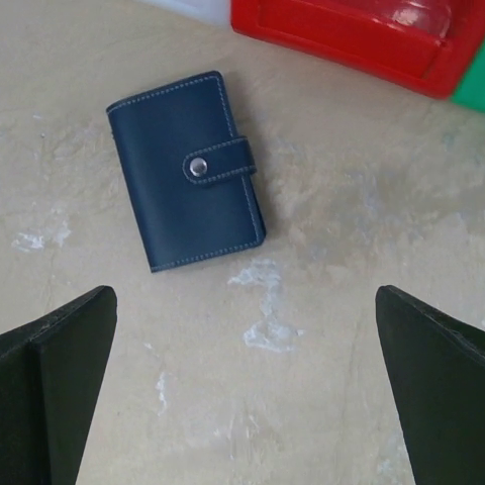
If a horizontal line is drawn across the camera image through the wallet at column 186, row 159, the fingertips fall below it.
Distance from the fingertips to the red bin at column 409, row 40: 5.8 in.
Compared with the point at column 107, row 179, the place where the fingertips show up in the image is lower.
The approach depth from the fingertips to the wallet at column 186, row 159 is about 4.5 in.
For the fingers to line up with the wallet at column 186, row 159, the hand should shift 1.4 in to the left.
